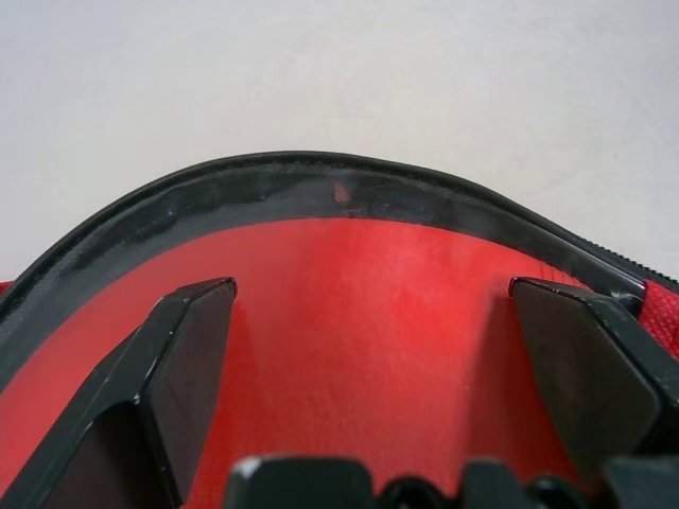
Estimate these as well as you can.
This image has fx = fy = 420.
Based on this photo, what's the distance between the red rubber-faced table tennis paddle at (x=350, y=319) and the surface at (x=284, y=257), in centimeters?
roughly 2.5 centimeters
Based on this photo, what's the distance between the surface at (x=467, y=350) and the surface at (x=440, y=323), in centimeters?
roughly 0.9 centimeters
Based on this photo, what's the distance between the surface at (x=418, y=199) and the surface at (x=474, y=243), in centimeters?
roughly 2.0 centimeters
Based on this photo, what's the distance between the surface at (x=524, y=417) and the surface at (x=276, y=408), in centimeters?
roughly 5.5 centimeters
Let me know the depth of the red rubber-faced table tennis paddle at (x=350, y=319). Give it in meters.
roughly 0.105 meters
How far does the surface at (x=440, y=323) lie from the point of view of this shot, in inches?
roughly 4.1 inches
